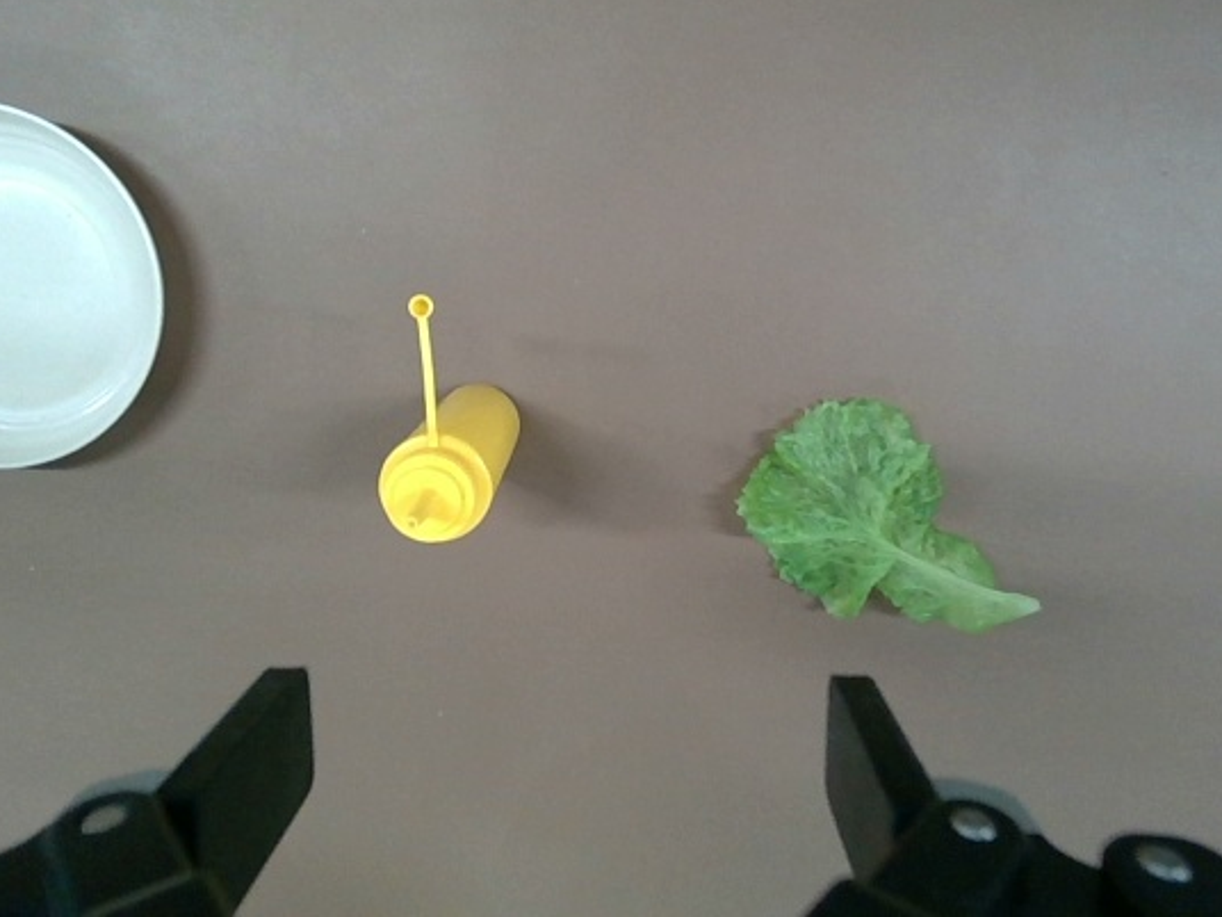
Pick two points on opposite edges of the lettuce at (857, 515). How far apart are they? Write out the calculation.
Actual size: about 13.5 cm
Edge pixels: (795, 425), (930, 620)
Size in the image = sqrt((930 - 795)^2 + (620 - 425)^2) = 237 px
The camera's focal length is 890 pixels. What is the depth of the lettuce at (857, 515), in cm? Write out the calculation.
Depth = focal length * actual size / size in the image = 890 * 13.5 / 237 = 50.7 cm
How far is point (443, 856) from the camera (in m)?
0.551
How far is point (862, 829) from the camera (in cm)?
12.5
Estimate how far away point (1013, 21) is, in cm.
47.4
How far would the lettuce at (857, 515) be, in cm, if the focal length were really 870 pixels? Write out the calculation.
Depth = focal length * actual size / size in the image = 870 * 13.5 / 237 = 49.6 cm
